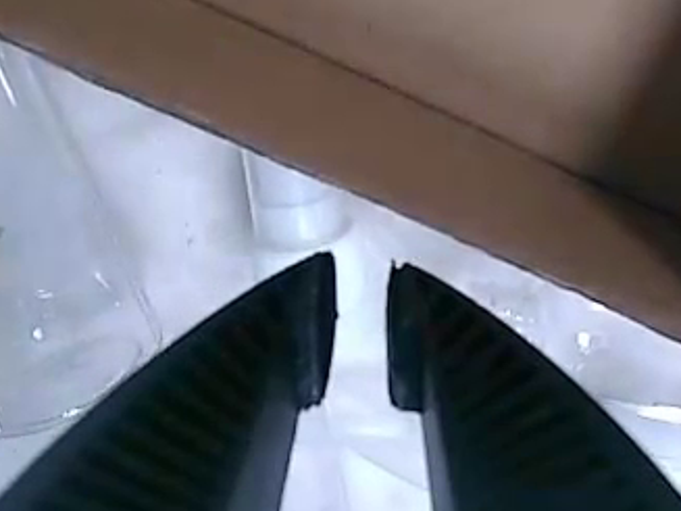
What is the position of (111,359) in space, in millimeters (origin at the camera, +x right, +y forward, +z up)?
(-52, 219, -23)

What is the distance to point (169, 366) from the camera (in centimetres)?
11.6

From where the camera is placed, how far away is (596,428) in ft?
0.338

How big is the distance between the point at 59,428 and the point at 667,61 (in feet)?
0.522

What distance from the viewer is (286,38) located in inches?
7.26

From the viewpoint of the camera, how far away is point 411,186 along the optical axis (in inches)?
5.92

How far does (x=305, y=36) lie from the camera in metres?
0.184

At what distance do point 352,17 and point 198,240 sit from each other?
5.9cm

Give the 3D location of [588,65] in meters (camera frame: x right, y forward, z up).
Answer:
(0.049, 0.181, 0.037)

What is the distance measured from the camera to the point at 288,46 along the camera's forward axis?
0.600 feet

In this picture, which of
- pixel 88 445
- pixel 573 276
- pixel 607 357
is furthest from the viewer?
pixel 607 357

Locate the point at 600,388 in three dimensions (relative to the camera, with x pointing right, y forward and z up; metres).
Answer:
(0.059, 0.212, -0.030)

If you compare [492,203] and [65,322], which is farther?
[65,322]

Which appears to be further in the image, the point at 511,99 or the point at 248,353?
the point at 511,99

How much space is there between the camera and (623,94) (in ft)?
0.599

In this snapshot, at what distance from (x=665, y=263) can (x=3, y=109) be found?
13.5 cm

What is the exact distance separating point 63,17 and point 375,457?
12.4 centimetres

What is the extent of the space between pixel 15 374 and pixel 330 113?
107 mm

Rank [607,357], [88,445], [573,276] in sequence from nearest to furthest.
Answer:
[88,445] < [573,276] < [607,357]

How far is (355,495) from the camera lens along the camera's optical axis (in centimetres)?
23.0

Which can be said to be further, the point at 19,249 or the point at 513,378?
the point at 19,249

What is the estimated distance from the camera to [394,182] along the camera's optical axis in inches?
5.88

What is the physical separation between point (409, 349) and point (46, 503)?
52 millimetres
